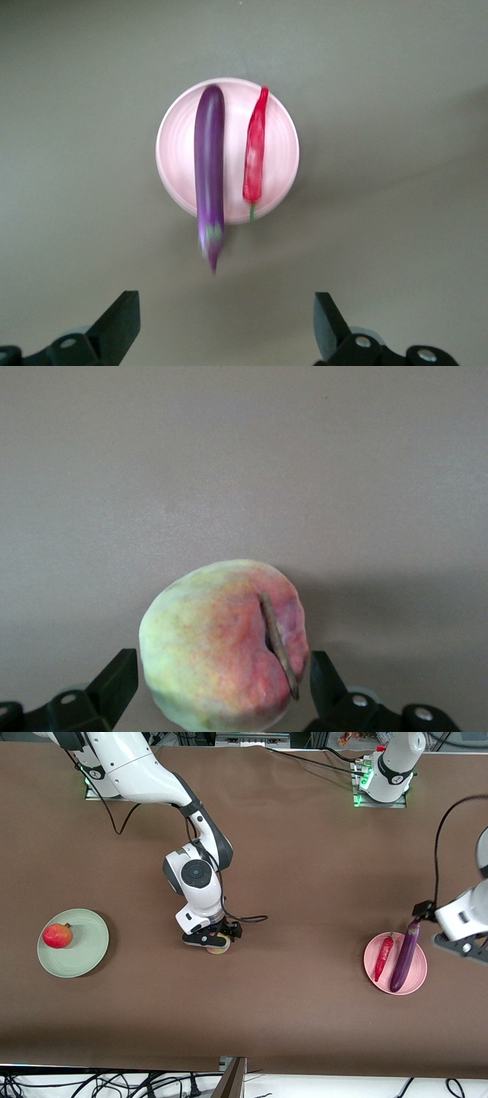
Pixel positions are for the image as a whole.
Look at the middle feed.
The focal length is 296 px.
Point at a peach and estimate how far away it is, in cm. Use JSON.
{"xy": [226, 649], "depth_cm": 10.6}
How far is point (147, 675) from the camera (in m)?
0.117
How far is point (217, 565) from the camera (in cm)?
14.4
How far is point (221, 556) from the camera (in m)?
0.183
